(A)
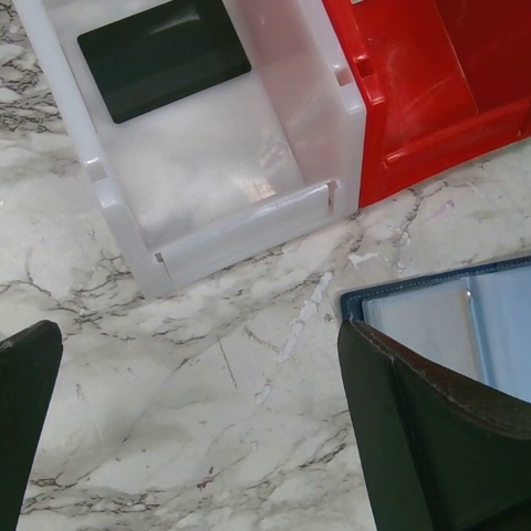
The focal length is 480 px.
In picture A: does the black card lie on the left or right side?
Left.
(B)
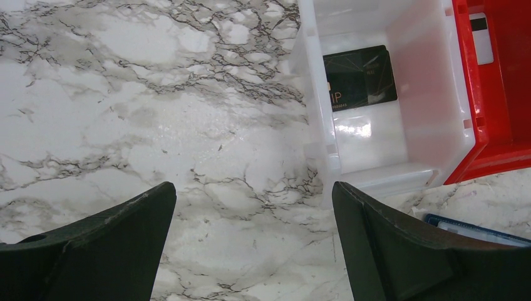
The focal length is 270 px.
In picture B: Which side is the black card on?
Right.
